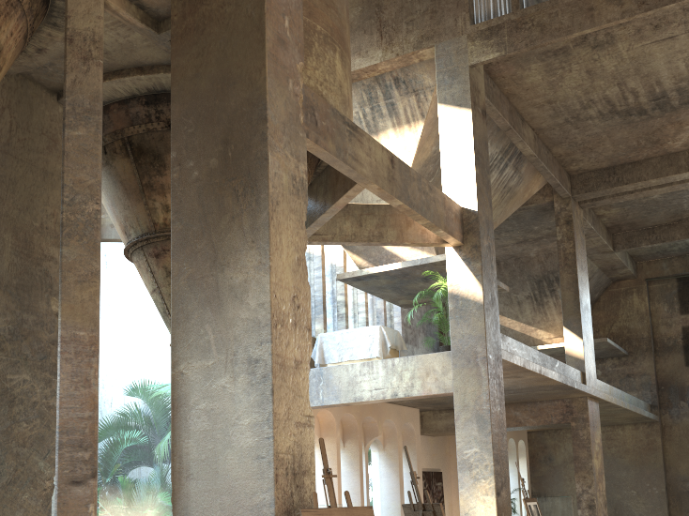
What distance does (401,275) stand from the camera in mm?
17112

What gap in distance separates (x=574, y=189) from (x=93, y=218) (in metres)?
15.5

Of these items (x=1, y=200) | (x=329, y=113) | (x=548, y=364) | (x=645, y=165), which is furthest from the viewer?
(x=645, y=165)

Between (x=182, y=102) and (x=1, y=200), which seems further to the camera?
(x=1, y=200)

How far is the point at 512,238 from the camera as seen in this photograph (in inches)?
933

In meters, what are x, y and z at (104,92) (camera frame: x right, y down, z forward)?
(-2.76, -1.88, 9.89)

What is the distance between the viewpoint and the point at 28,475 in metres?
8.89

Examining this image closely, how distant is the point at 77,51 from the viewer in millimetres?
7719

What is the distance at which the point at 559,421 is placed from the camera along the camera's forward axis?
63.6 feet

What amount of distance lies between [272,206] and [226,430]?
1932mm

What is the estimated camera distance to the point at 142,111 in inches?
394

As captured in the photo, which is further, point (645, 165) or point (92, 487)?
point (645, 165)

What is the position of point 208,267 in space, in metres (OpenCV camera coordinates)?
(-1.19, 0.09, 7.29)

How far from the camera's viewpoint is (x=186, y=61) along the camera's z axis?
8.00 meters

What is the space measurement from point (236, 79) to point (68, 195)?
179 cm

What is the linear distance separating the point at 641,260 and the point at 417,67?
1585 cm

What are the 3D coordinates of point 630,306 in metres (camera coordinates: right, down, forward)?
(9.81, 1.66, 28.22)

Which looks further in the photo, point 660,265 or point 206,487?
point 660,265

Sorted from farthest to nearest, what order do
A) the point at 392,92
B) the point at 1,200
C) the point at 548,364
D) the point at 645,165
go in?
the point at 645,165
the point at 548,364
the point at 392,92
the point at 1,200

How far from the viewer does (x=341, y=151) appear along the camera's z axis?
1039cm

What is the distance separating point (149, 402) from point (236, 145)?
48207 mm

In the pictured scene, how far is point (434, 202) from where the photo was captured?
12.8 m

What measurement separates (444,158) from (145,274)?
5914 mm
